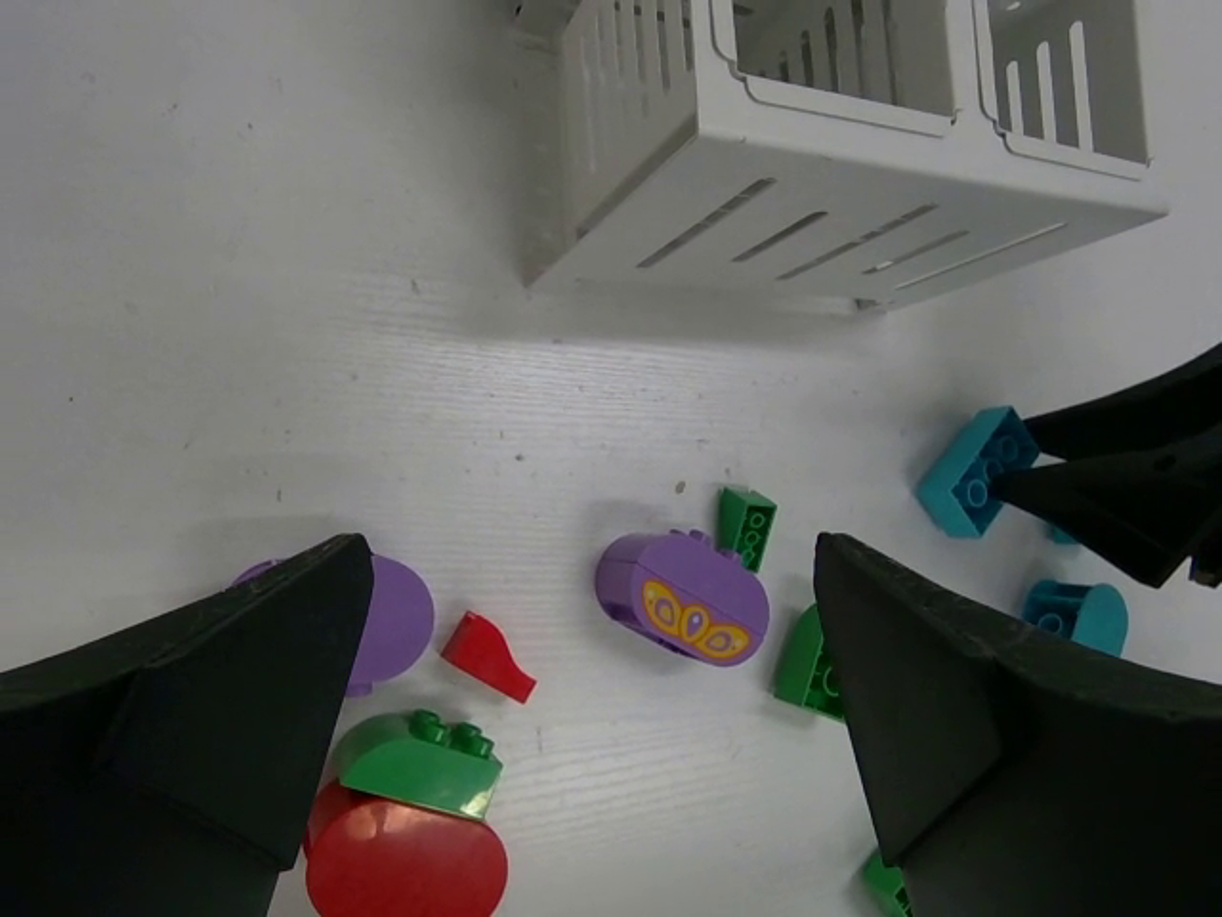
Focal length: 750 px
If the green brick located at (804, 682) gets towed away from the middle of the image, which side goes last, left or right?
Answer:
Left.
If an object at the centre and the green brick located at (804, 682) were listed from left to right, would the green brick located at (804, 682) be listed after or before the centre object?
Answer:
After.
